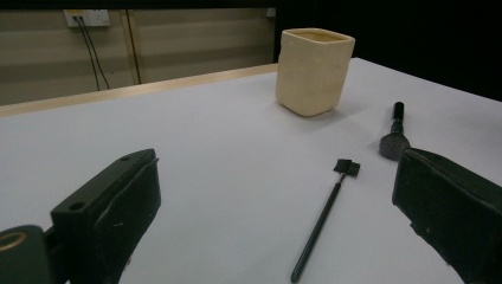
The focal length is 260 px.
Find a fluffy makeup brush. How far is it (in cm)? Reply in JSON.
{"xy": [396, 135], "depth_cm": 30.2}
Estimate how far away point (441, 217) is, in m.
0.073
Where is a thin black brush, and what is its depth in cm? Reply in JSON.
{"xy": [322, 223], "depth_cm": 21.7}
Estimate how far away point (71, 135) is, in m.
0.306
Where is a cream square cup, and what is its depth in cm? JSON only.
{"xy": [314, 71], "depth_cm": 33.4}
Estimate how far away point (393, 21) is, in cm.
91.9
